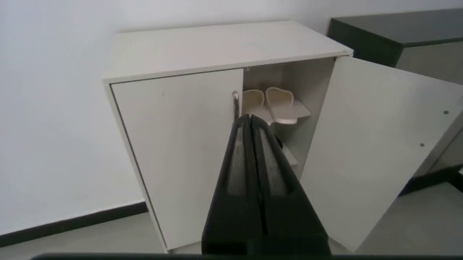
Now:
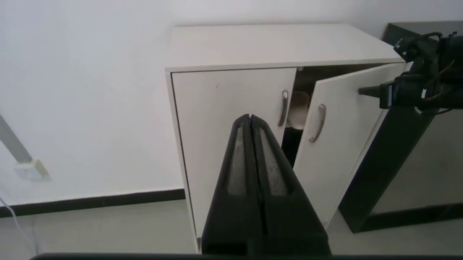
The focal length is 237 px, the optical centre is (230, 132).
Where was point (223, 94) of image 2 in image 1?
[172, 101]
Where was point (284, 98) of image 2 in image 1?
[235, 99]
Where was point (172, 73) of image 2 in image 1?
[111, 84]
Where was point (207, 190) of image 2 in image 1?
[171, 200]
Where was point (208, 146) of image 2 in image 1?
[164, 156]
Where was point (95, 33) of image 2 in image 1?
[26, 44]
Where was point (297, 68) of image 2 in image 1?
[244, 68]
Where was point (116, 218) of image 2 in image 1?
[80, 240]
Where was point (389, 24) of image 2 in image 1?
[332, 19]
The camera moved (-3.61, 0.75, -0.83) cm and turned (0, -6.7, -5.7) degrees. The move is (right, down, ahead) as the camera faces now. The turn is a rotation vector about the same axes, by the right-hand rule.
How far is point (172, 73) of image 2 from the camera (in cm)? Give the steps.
In image 1: (111, 84)
Lens distortion: small
Without the rotation = (111, 84) rotated by (0, 6.7, 5.7) degrees = (149, 77)
Shift in x = 149 - 172 = -23 px
Pixels from centre = 149 - 230 = -81 px
Depth = (focal length * move right - pixels from centre * move ahead) / shift = (237 * (-3.61) - (-81) * (-0.83)) / (-23) = (-855.57 - 67.23) / (-23) = -922.8 / (-23) = 40.1 cm
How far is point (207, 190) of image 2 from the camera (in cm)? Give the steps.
In image 1: (171, 200)
Lens distortion: small
Without the rotation = (171, 200) rotated by (0, 6.7, 5.7) degrees = (193, 194)
Shift in x = 193 - 207 = -14 px
Pixels from centre = 193 - 230 = -37 px
Depth = (focal length * move right - pixels from centre * move ahead) / shift = (237 * (-3.61) - (-37) * (-0.83)) / (-14) = (-855.57 - 30.71) / (-14) = -886.28 / (-14) = 63.3 cm
